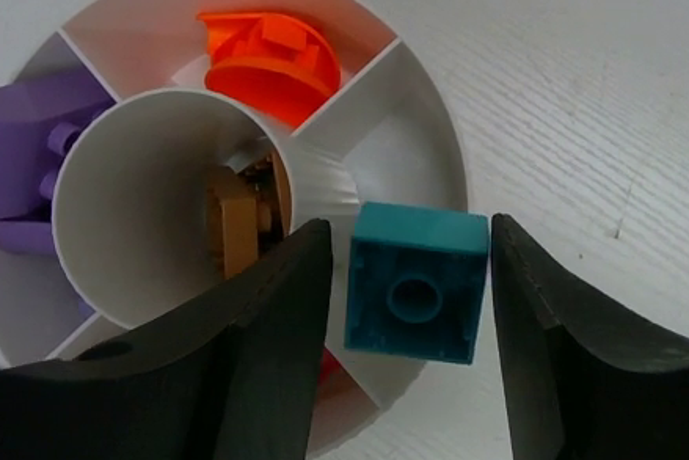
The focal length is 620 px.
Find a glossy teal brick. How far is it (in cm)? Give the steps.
Pixel: (418, 258)
Opposite edges: (407, 355), (425, 207)
Apparent span = √((425 − 407)² + (355 − 207)²) = 149 px
Actual span ≈ 3.5 cm
Distance = focal length × actual span / apparent span = 620 × 3.5 / 149 = 14.6 cm
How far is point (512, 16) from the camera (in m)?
0.275
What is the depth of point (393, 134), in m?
0.260
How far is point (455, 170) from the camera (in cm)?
18.2
